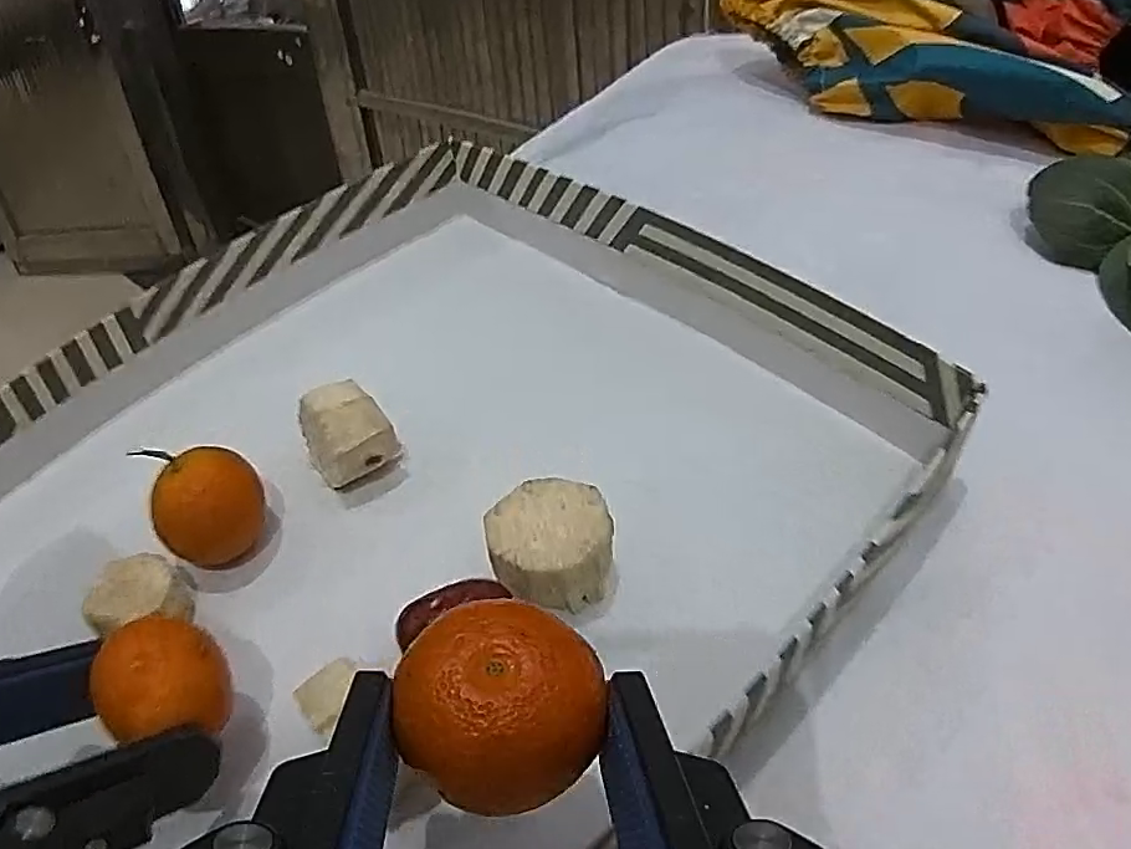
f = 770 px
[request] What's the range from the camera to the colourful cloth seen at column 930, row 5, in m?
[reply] 0.311 metres.
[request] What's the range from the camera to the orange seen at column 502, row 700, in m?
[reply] 0.106 metres.
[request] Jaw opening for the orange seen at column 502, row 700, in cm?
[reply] 3.2 centimetres.
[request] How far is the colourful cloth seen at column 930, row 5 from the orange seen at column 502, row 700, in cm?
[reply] 44.8 centimetres.
